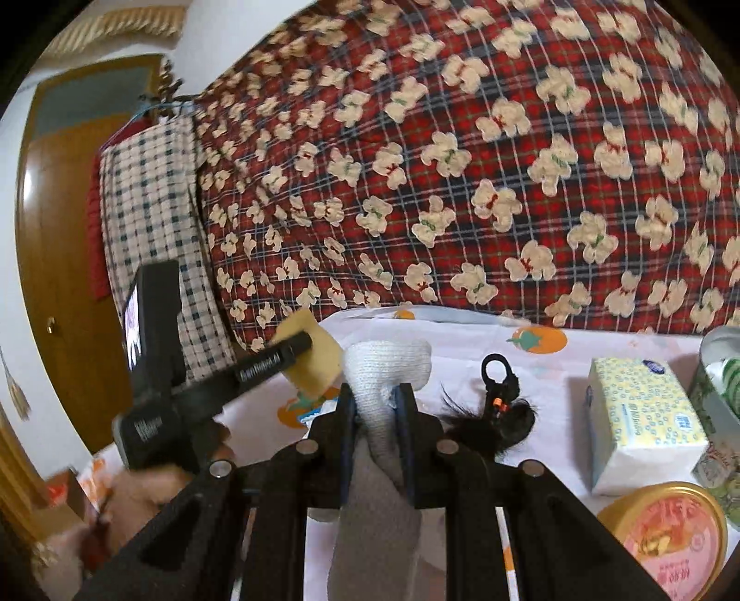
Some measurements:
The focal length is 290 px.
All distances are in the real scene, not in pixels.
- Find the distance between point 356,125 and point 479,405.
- 18.4 inches
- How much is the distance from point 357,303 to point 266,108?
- 21.0 inches
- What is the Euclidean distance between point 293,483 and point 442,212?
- 16.3 inches
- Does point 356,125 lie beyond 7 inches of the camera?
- yes
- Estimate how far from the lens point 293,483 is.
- 2.4 inches
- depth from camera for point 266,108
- 20.1 inches
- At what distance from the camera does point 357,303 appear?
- 25.0 inches
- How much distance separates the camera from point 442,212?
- 15.7 inches
